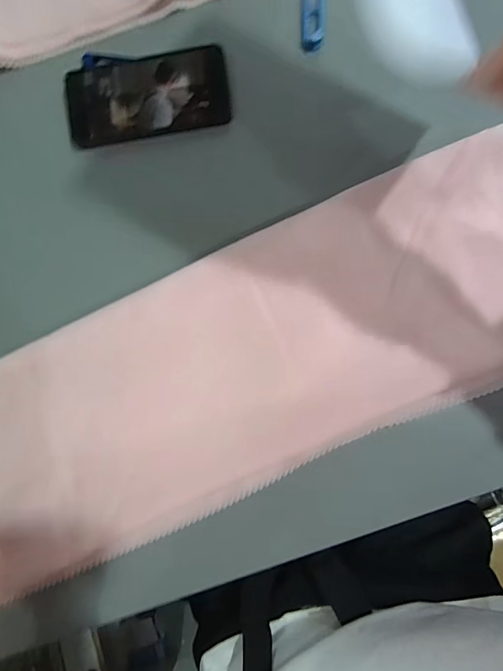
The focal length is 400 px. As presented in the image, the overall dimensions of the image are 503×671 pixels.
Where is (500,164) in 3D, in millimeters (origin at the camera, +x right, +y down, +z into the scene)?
(221, -149, 375)

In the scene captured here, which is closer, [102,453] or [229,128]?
[102,453]

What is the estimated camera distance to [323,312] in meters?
0.372

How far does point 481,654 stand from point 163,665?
0.939m

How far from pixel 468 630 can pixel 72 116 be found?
1.912ft

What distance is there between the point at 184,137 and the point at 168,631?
3.552 ft

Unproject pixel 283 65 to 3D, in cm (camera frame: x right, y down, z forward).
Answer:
(3.2, -26.7, 43.1)

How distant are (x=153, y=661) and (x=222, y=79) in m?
1.154

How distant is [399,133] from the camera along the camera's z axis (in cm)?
41.4

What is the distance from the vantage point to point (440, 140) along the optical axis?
40.1 centimetres

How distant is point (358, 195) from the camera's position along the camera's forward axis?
38.8 centimetres

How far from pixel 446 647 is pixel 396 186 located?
0.382 m

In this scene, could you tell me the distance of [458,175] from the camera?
1.259ft

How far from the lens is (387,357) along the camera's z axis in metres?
0.365

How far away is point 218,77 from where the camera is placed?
43.0 centimetres

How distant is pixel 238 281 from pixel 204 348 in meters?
0.070

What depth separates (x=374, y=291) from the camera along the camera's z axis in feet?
1.237

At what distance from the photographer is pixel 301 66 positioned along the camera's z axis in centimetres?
43.1

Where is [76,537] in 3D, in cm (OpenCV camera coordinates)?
(-16.1, 18.7, 35.4)

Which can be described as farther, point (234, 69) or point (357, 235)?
point (234, 69)

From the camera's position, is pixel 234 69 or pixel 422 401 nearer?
pixel 422 401
